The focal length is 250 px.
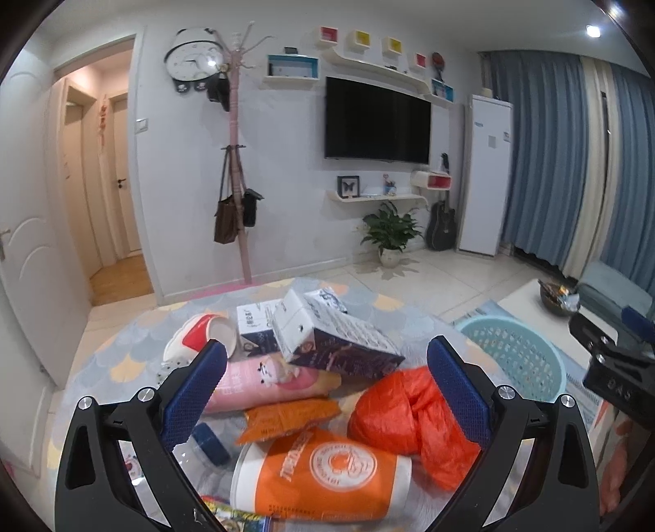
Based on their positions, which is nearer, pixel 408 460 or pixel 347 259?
pixel 408 460

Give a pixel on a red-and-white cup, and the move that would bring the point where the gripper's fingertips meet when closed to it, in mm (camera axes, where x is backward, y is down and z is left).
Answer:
(201, 334), offset (-117, 34, 139)

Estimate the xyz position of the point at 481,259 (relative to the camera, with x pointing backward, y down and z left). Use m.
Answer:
(-2.315, -0.125, -1.617)

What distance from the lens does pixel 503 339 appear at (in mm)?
453

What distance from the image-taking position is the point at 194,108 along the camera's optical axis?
45.56 inches

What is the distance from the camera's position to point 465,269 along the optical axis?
2127 millimetres

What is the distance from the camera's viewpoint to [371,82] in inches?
61.29

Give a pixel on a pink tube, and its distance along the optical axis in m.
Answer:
[266,379], 0.205 m

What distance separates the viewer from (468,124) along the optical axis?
6.575 feet

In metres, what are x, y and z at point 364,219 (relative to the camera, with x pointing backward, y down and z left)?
(-2.019, -0.423, -0.301)

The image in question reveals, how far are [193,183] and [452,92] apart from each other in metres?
2.510

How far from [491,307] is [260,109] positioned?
171.6cm

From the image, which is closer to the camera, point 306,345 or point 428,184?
point 306,345

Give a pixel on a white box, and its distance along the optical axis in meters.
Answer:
[256, 323], 0.282 meters

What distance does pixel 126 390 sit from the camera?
203mm

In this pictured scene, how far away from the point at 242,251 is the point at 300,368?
138.1 cm

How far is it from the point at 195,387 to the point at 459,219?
2.845 metres

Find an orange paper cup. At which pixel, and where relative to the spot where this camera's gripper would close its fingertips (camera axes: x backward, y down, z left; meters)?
[324,477], offset (0.007, 0.100, 0.002)

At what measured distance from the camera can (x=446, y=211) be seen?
2.381 metres

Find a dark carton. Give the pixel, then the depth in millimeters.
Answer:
(336, 344), 189 millimeters

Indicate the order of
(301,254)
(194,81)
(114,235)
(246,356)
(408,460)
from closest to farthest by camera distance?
1. (408,460)
2. (246,356)
3. (194,81)
4. (301,254)
5. (114,235)

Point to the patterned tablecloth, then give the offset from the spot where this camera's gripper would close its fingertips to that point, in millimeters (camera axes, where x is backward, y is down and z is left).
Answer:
(123, 360), offset (-112, 87, 278)

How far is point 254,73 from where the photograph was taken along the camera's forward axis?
3.969 ft
